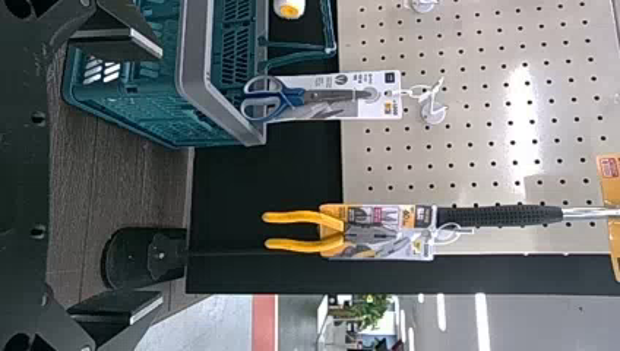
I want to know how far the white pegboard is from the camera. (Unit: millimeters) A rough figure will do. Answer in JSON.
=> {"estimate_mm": 453}
